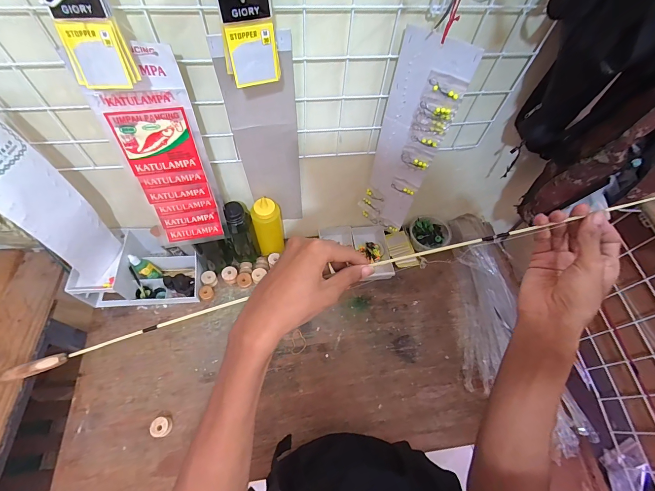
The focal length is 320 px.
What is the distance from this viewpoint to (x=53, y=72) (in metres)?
0.409

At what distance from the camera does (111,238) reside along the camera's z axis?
0.642 m

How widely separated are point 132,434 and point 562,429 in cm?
80.2

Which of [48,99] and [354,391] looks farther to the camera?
[354,391]

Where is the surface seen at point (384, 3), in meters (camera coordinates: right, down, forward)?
(0.069, -0.292, 0.382)

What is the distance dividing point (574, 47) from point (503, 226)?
55.5 centimetres

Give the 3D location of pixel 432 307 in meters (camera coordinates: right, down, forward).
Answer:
(0.244, 0.145, 0.736)

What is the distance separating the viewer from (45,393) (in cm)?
92.8

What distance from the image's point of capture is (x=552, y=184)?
1.754 feet

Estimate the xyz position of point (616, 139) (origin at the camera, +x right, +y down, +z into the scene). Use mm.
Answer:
(372, -136, 406)

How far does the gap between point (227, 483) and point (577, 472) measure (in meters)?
0.838

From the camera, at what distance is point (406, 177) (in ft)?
1.862

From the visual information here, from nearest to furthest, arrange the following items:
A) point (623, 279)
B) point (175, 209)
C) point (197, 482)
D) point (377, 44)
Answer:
1. point (197, 482)
2. point (377, 44)
3. point (175, 209)
4. point (623, 279)

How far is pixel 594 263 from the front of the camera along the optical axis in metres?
0.306

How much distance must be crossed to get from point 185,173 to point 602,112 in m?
0.612

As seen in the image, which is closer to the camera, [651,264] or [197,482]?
[197,482]

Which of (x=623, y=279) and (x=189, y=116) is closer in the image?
(x=189, y=116)

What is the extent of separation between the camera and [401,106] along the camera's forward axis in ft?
1.557

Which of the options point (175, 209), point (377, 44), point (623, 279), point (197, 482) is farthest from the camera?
point (623, 279)

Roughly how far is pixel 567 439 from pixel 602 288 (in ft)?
1.525

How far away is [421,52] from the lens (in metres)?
0.404

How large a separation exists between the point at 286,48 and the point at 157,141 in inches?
8.78

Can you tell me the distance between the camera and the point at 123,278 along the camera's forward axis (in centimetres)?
66.3
